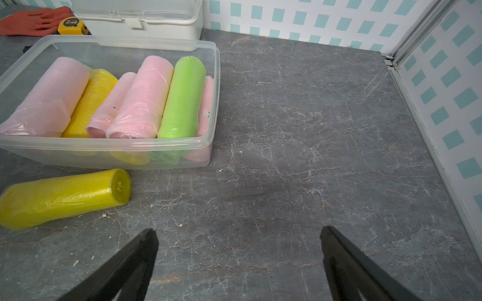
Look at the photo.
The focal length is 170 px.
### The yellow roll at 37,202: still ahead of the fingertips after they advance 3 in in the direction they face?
Yes

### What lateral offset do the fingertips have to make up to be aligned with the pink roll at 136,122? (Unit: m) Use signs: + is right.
-0.128

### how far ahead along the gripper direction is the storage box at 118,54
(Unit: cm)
29.2

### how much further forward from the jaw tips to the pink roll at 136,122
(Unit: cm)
13.7

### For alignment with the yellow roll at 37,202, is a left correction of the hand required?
Yes

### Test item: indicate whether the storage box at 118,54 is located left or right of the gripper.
left

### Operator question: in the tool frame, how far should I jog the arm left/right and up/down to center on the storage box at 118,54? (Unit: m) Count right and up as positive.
[-0.229, 0.089]

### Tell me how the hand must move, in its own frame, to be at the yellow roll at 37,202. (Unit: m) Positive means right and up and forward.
[-0.245, -0.062, 0.090]

